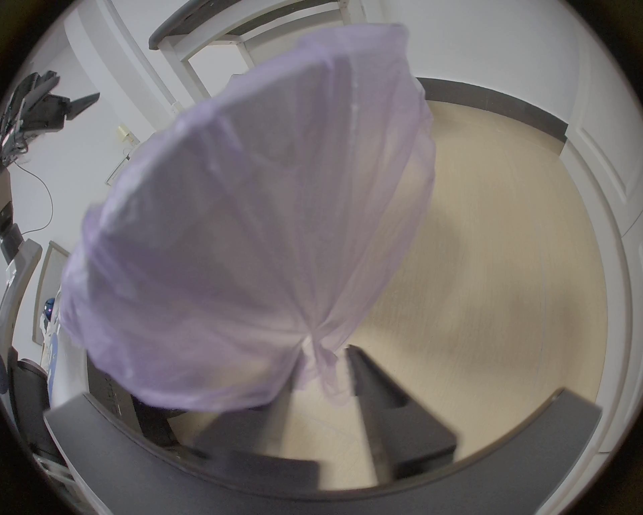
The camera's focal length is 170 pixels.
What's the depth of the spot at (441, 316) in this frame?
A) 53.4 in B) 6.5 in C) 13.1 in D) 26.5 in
B)
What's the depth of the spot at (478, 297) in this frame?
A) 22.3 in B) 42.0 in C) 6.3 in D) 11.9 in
C)
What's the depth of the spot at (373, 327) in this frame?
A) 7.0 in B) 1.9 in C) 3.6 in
A)
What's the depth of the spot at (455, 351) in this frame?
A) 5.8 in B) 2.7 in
A)
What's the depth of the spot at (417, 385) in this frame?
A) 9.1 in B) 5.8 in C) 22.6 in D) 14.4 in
B)
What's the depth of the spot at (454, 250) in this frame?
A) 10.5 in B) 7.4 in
B)
